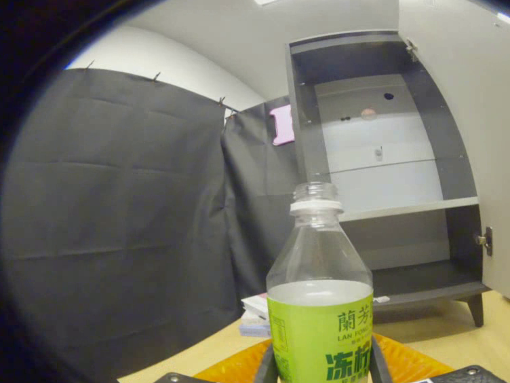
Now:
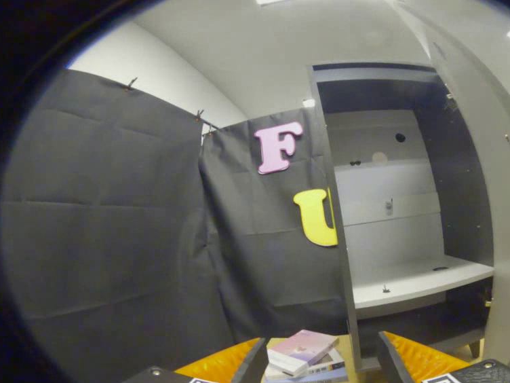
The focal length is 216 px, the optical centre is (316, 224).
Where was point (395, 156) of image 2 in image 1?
[384, 111]
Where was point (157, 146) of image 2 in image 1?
[182, 124]
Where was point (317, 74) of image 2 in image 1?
[293, 49]
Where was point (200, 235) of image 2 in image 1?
[218, 198]
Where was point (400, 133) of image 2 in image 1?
[388, 92]
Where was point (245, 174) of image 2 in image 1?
[261, 146]
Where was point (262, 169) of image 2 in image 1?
[276, 141]
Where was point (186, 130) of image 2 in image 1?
[208, 113]
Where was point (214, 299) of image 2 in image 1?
[227, 258]
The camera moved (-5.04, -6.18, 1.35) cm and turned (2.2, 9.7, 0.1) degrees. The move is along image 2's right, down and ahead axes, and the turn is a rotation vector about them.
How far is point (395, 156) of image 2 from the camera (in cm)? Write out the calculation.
In image 1: (384, 111)
Lens distortion: too large to triangulate
Depth ≈ 23.4 cm
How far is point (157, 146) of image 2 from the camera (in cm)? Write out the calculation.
In image 1: (182, 124)
Lens distortion: too large to triangulate
Depth ≈ 27.3 cm
